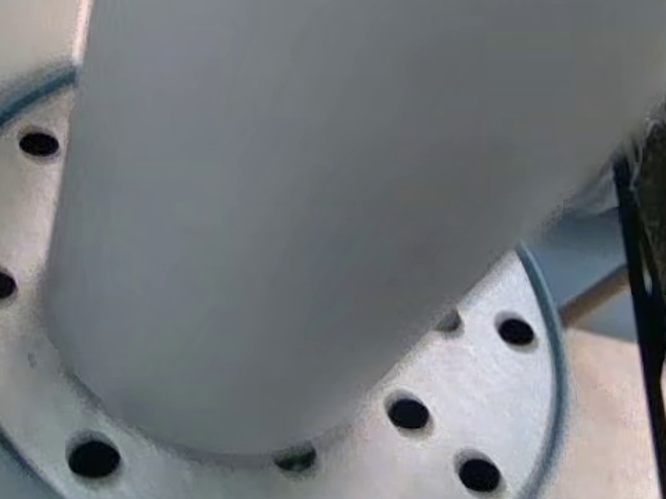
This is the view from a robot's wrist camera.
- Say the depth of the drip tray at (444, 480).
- ~162 millimeters.
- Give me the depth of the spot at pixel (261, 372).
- ~131 millimeters.
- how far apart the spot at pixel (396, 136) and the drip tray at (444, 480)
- ~84 millimeters.
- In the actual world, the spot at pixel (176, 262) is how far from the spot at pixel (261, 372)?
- ~22 millimeters.
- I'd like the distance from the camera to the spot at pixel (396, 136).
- ~95 millimeters.
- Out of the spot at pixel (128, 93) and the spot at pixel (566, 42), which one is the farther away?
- The spot at pixel (128, 93).
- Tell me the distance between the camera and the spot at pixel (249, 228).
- ~109 millimeters.
